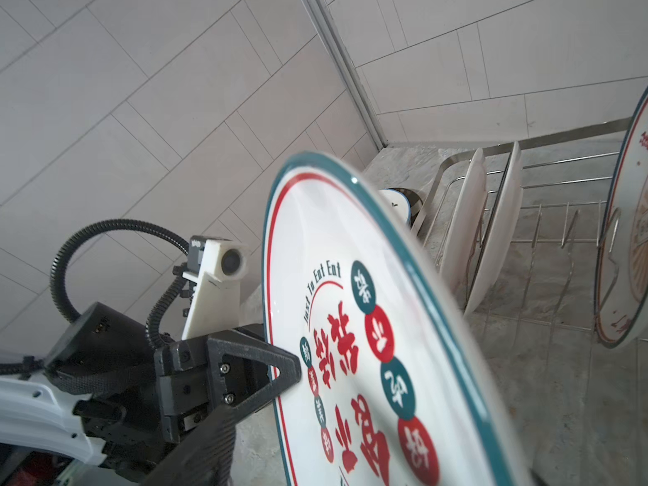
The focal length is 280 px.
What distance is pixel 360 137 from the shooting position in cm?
83.0

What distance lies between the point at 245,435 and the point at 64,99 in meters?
0.634

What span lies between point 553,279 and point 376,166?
511mm

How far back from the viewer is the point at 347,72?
0.743 meters

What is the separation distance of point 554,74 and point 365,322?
0.544 metres

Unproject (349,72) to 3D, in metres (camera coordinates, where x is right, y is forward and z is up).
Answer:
(0.067, 0.743, 0.407)

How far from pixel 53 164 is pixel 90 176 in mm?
53

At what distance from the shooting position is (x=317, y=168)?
9.0 cm

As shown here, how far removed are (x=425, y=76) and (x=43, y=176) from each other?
2.491ft

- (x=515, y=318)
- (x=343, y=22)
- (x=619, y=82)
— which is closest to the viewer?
(x=515, y=318)

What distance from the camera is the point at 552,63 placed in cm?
42.3

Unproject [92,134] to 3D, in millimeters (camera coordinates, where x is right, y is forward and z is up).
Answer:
(-434, 562, 190)

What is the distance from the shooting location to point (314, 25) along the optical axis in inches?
27.64

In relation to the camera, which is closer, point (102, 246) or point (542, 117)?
point (542, 117)

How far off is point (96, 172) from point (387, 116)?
67.7 centimetres

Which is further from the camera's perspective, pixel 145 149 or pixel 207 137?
pixel 207 137

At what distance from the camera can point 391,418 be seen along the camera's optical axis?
0.086 m

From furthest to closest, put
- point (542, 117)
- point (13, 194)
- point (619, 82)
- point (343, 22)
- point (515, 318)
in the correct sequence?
point (343, 22) → point (13, 194) → point (542, 117) → point (619, 82) → point (515, 318)

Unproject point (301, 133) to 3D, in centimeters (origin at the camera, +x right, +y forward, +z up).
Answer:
(-5.7, 74.9, 26.3)

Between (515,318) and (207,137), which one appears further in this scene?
(207,137)

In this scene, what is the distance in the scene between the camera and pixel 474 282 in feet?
0.792

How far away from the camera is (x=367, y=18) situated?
617mm

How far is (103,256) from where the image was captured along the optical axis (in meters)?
0.604
